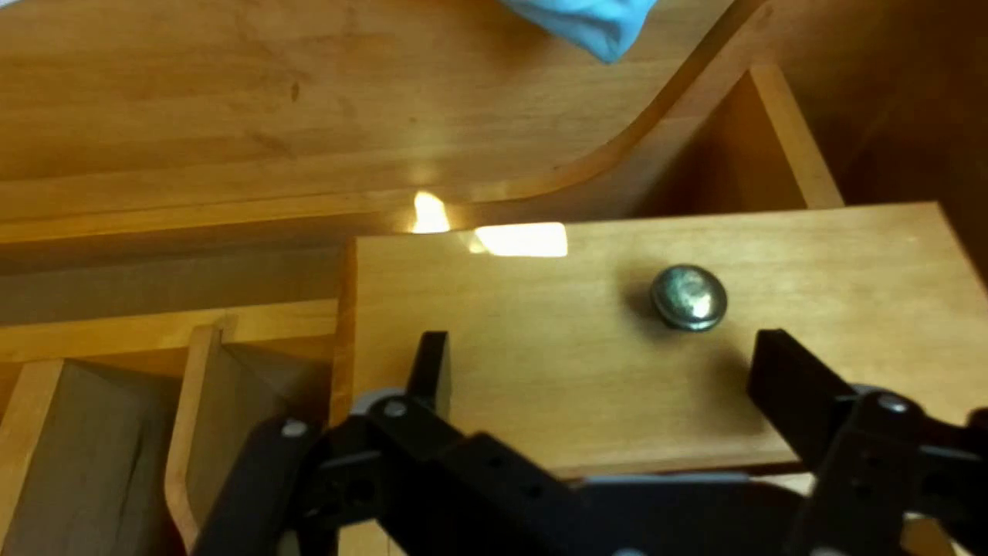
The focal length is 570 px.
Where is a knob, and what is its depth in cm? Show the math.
Position in the image: (688, 297)
Edges: (650, 298), (727, 298)
Apparent span = 727 - 650 = 77 px
Real span: about 2.2 cm
Distance = focal length * real span / apparent span = 570 * 2.2 / 77 = 16.3 cm
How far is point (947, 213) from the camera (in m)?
0.31
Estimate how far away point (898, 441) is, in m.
0.10
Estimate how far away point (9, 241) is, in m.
0.41
